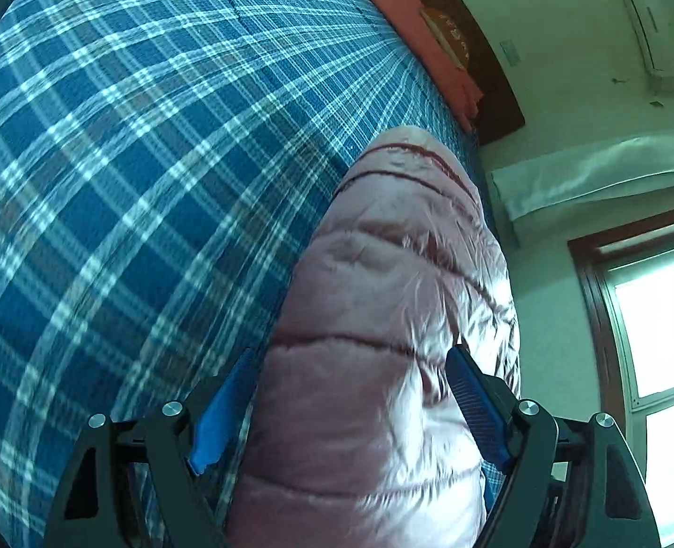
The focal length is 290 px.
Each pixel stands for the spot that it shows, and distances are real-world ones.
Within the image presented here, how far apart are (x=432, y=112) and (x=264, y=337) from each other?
29.66 inches

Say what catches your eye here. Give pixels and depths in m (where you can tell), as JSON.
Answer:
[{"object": "dark wooden headboard", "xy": [488, 78], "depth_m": 1.200}, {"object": "wall air conditioner", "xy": [648, 21]}, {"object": "coral pillow", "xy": [426, 45], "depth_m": 0.871}, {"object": "blue plaid sheet", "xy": [140, 182], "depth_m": 0.107}, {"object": "folded pale cloth", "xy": [601, 172]}, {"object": "window", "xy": [671, 347]}]

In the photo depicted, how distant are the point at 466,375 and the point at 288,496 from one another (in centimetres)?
7.9

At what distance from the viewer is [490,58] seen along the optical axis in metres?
1.108

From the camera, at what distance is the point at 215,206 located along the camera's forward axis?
0.142 metres

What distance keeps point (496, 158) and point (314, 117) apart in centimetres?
161.6

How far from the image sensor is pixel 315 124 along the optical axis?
232mm

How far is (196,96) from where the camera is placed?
0.137 metres

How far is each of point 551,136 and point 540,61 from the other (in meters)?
0.501

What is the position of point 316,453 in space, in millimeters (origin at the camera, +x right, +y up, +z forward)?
(-8, -63, 88)

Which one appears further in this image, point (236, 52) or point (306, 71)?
point (306, 71)

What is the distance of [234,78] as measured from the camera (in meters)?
0.164

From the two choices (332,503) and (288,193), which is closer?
(332,503)

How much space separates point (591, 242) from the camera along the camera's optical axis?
72.3cm

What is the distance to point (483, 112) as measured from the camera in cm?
136.0

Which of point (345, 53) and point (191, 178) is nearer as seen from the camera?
point (191, 178)

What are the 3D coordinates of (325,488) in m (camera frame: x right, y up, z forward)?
(-0.005, -0.074, 0.080)

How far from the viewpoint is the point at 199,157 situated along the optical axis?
0.137m
